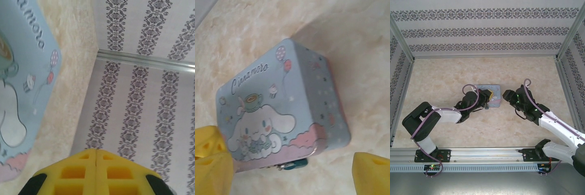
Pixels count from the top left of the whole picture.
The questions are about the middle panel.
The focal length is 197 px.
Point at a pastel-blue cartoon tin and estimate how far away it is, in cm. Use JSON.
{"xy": [281, 111], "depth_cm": 21.0}
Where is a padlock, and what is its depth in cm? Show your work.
Location: (294, 164)
Edge pixels: (277, 169), (308, 161)
Apparent size = √((308 − 277)² + (169 − 161)²) = 32 px
Real size ≈ 4.3 cm
Depth = focal length × real size ÷ apparent size = 197 × 4.3 ÷ 32 = 26.5 cm
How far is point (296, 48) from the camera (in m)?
0.212
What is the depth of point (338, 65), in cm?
25.6
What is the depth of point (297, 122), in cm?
19.4
